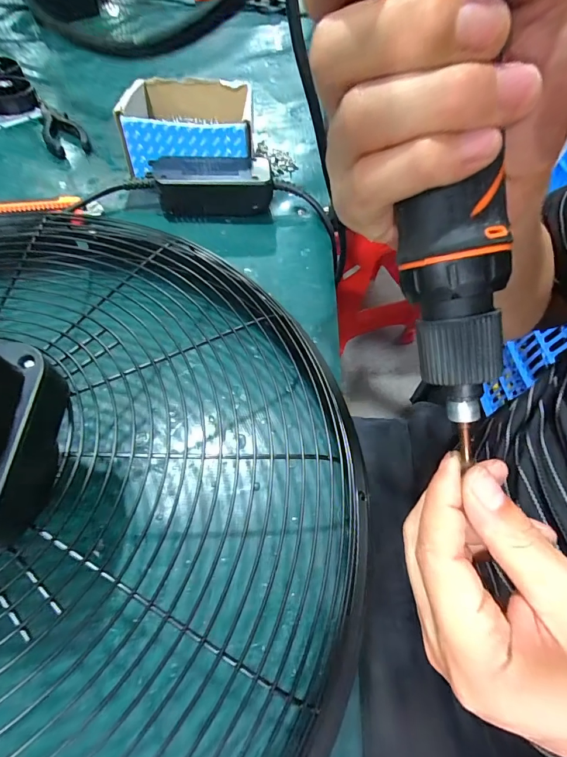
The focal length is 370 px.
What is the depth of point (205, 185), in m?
0.374
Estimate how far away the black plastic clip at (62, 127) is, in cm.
47.5
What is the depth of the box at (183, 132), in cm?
43.1
